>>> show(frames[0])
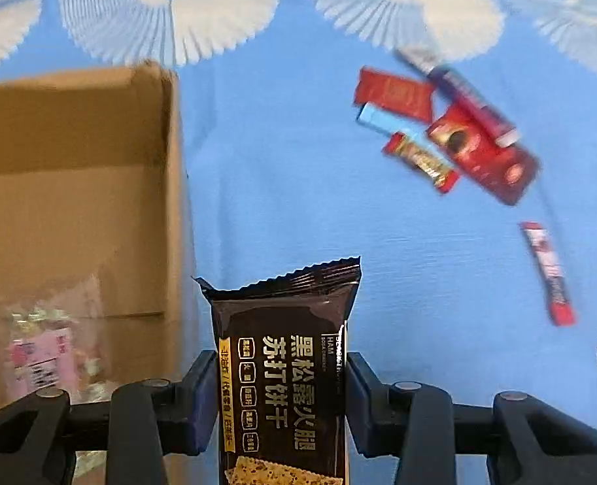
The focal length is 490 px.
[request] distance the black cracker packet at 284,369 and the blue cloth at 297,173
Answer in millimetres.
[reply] 294 millimetres
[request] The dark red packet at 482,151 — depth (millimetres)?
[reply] 440 millimetres
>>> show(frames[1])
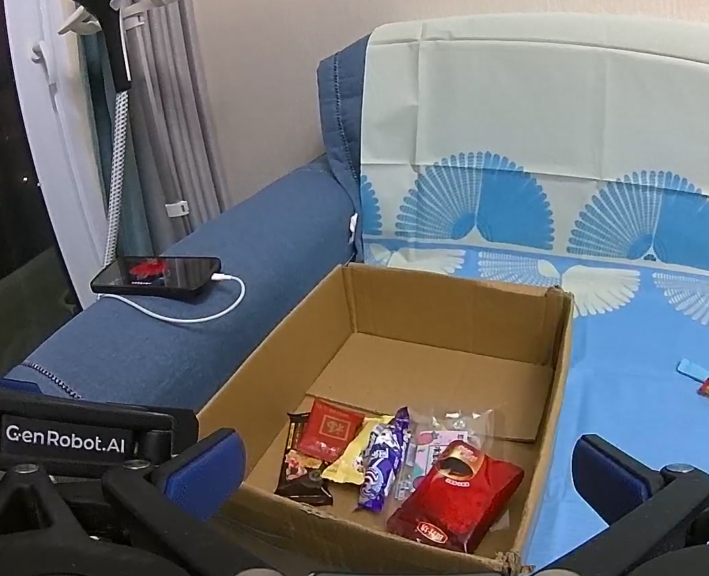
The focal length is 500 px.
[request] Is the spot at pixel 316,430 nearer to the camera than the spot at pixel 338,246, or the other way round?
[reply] the spot at pixel 316,430
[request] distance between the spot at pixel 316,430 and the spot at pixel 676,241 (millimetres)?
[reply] 618 millimetres
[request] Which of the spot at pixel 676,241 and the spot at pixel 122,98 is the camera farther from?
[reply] the spot at pixel 122,98
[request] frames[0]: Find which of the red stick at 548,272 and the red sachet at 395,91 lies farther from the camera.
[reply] the red sachet
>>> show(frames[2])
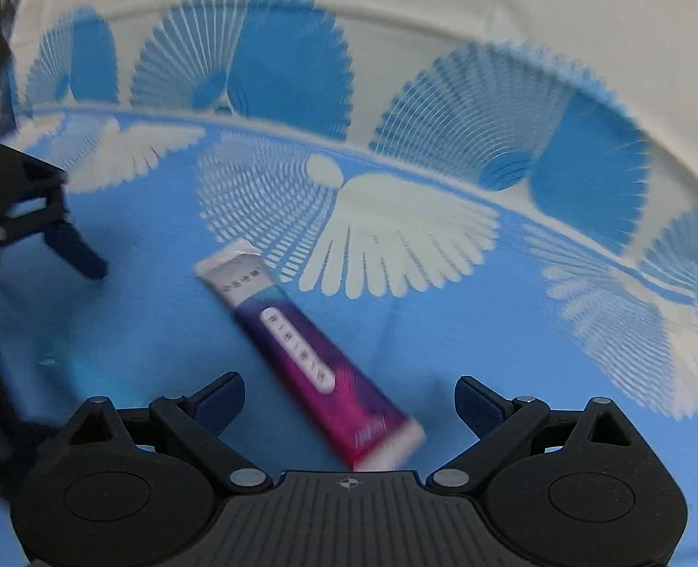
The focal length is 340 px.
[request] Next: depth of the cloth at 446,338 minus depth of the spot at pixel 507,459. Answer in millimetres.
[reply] 127 millimetres
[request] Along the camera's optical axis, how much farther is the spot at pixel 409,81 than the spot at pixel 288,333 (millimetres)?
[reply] 82 millimetres
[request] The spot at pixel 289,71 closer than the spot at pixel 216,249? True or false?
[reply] false
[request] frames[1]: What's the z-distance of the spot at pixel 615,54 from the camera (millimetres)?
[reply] 634 millimetres
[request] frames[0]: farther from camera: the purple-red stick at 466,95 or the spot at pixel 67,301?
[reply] the purple-red stick at 466,95
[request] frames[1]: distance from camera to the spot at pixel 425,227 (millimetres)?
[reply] 841 millimetres
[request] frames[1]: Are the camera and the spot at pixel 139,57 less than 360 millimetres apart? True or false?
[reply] false
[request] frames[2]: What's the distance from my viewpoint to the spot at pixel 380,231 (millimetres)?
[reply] 240 millimetres
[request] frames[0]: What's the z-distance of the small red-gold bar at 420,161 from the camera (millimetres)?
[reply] 423 millimetres
